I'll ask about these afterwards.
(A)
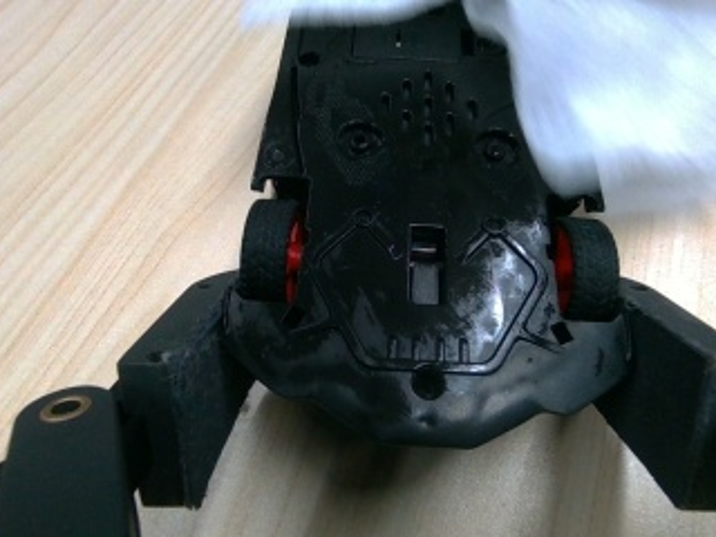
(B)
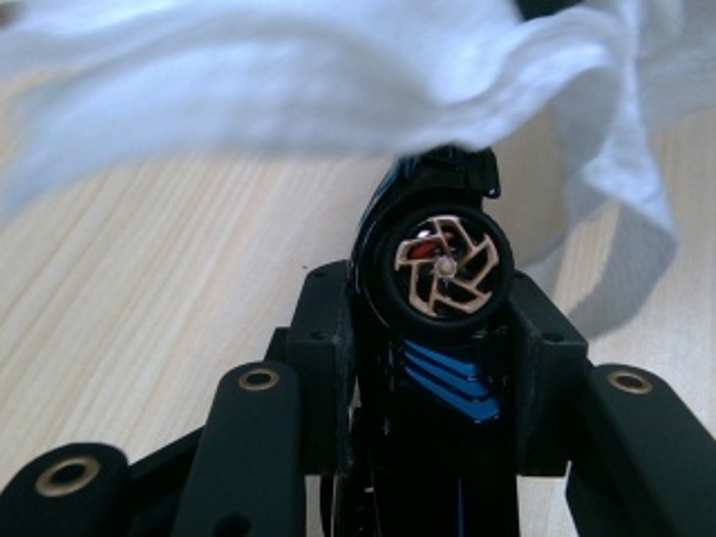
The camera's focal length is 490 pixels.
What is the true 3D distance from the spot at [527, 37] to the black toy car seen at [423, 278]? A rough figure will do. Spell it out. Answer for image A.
two inches
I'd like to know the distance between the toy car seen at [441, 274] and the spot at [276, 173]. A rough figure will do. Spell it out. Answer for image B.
six inches
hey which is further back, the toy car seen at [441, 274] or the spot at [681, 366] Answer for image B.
the spot at [681, 366]
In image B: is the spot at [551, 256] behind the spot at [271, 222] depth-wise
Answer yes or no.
no
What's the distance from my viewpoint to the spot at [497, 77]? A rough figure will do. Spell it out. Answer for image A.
four inches
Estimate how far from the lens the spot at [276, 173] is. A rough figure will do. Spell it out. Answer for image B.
nine inches
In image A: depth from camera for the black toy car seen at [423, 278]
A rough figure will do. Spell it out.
three inches
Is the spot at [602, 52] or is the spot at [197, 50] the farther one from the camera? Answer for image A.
the spot at [197, 50]
